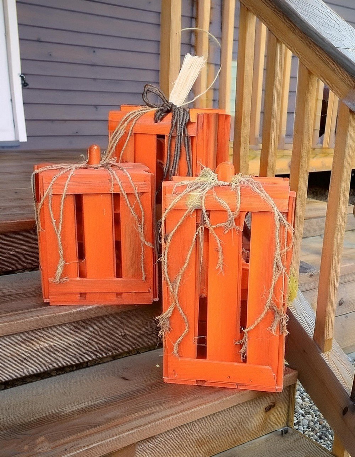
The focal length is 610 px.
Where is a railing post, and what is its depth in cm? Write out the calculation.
Location: (302, 153)
Edge pixels: (297, 273), (302, 63)
Apparent size = √((302 − 297)² + (273 − 63)²) = 210 px
Real size ≈ 55.0 cm
Depth = focal length × real size ÷ apparent size = 610 × 55.0 ÷ 210 = 159.8 cm
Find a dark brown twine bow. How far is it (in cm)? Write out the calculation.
Location: (174, 128)
Edge pixels: (158, 87), (187, 175)
Apparent size = √((187 − 158)² + (175 − 87)²) = 93 px
Real size ≈ 24.7 cm
Depth = focal length × real size ÷ apparent size = 610 × 24.7 ÷ 93 = 162.0 cm
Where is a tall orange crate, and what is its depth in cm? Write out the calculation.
Location: (225, 289)
Edge pixels: (222, 386), (228, 186)
Apparent size = √((228 − 222)² + (386 − 186)²) = 200 px
Real size ≈ 47.2 cm
Depth = focal length × real size ÷ apparent size = 610 × 47.2 ÷ 200 = 144.0 cm
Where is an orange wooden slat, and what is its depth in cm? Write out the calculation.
Location: (260, 292)
Edge pixels: (261, 213), (261, 364)
Apparent size = 364 − 213 = 151 px
Real size ≈ 35.2 cm
Depth = focal length × real size ÷ apparent size = 610 × 35.2 ÷ 151 = 142.2 cm
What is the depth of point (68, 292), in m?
1.585
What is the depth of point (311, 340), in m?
1.607
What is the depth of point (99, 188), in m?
1.521
